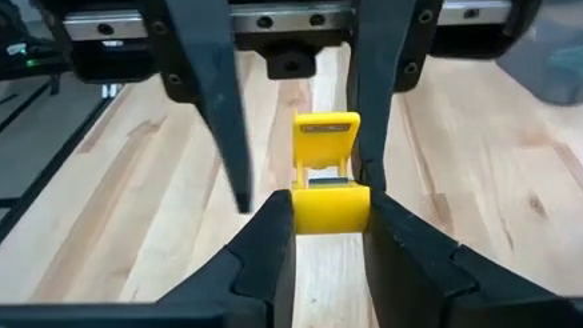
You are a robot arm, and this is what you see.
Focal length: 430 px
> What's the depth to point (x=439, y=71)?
About 0.487 m from the camera.
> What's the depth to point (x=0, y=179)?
About 2.306 m from the camera.
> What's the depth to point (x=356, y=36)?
About 0.126 m from the camera.
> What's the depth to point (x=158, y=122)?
About 0.516 m from the camera.
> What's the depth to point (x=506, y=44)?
About 0.175 m from the camera.
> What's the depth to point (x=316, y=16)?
About 0.157 m from the camera.
